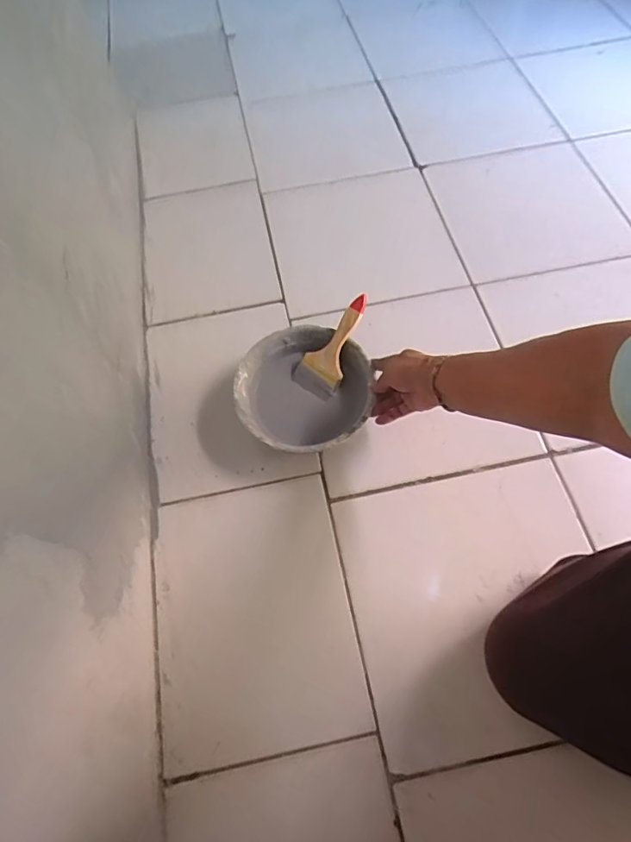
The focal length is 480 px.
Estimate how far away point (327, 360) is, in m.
0.706
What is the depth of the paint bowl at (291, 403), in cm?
70.0
